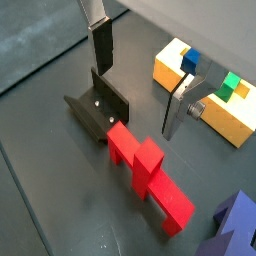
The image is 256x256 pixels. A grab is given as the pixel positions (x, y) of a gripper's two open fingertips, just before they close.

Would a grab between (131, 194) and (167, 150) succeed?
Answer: Yes

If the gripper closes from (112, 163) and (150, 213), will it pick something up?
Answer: No

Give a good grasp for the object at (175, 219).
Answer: [[122, 167], [170, 169]]

